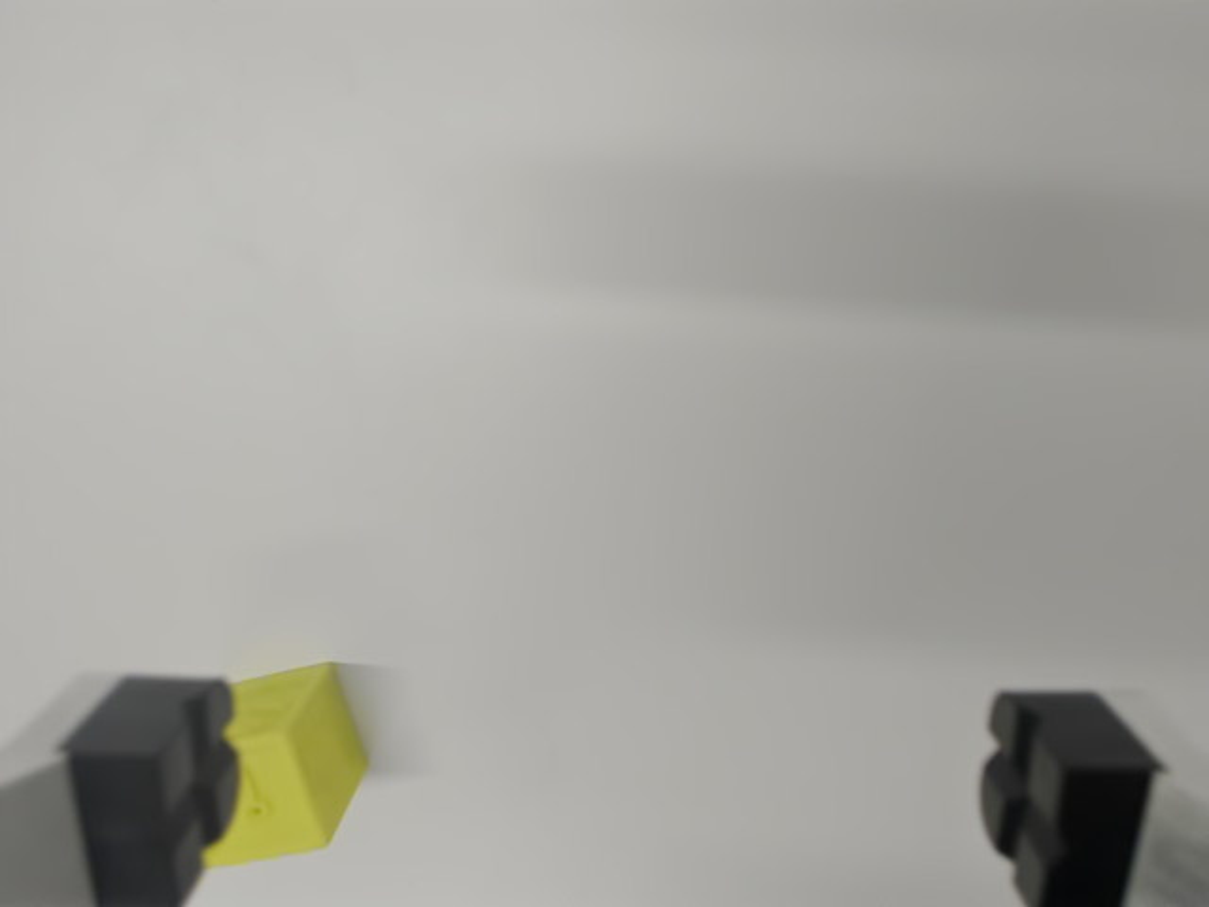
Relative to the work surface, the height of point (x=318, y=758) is 4 centimetres.
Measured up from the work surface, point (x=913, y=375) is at 0 centimetres.
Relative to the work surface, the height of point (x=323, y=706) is 2 centimetres.
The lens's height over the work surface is 37 centimetres.
